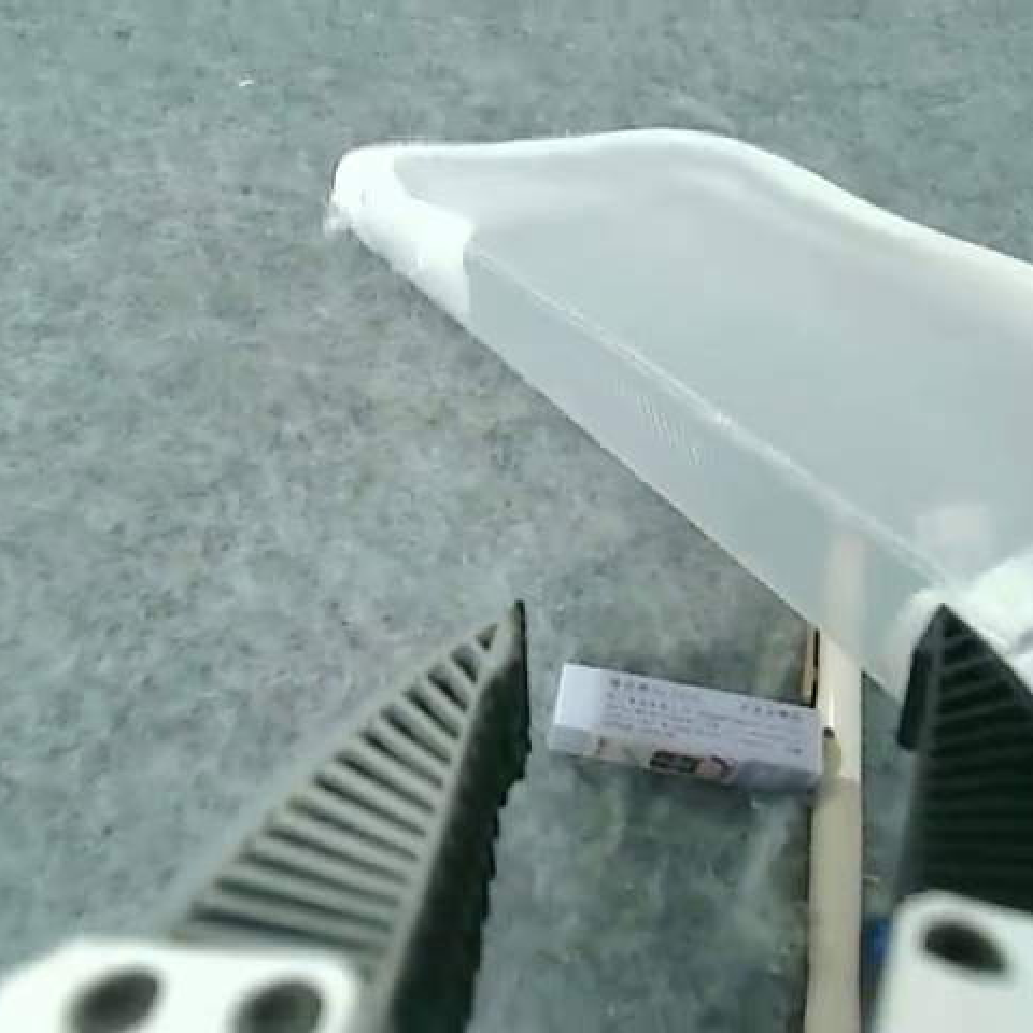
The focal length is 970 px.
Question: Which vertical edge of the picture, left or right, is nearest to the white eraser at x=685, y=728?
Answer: right

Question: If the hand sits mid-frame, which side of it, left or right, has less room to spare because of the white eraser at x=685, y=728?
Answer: right

